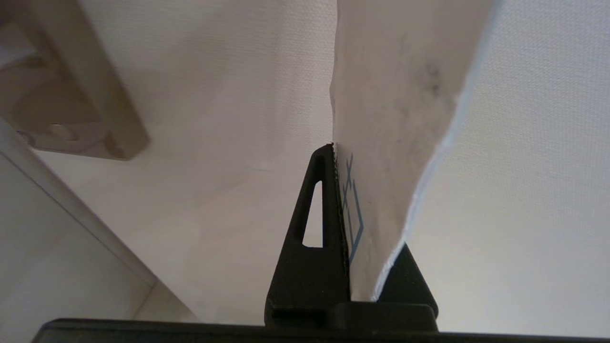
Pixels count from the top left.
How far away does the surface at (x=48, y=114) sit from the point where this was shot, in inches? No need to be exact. 7 in
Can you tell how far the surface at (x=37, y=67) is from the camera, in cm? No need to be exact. 15 cm
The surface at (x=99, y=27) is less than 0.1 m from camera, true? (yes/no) No
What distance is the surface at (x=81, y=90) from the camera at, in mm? 157 mm
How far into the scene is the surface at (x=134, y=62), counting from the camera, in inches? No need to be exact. 6 in
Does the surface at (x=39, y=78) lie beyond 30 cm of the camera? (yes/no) No
